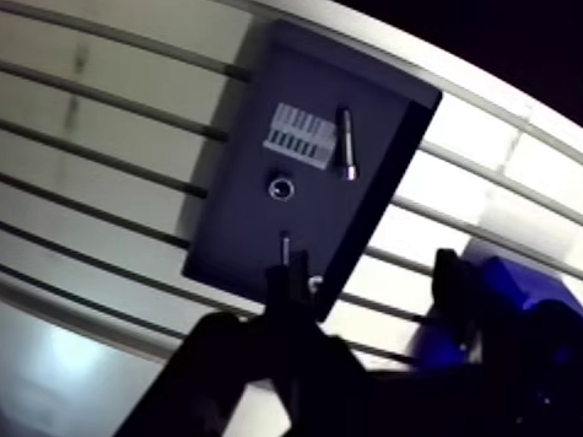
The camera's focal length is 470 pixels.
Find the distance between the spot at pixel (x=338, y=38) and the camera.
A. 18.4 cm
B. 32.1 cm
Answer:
B. 32.1 cm
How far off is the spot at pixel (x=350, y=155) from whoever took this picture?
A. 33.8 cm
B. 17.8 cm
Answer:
A. 33.8 cm
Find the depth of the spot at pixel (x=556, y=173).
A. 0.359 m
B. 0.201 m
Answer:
A. 0.359 m
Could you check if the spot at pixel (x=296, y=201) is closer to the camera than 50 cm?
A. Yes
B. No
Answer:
A. Yes
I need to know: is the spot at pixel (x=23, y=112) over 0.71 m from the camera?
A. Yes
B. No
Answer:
B. No
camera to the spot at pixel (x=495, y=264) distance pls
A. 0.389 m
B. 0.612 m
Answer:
A. 0.389 m
